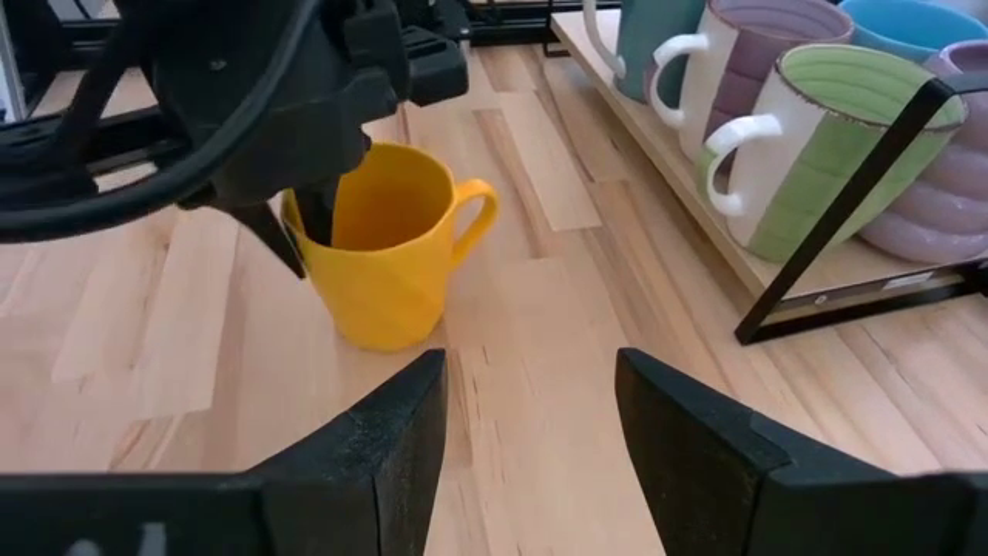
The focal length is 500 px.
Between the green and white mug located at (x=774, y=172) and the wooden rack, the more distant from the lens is the wooden rack.
